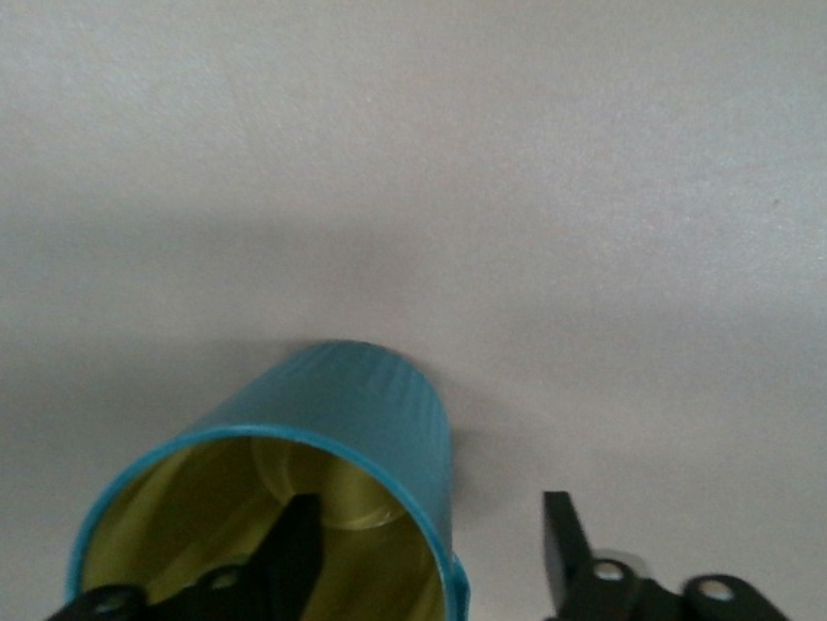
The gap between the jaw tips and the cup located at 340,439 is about 5.2 cm.
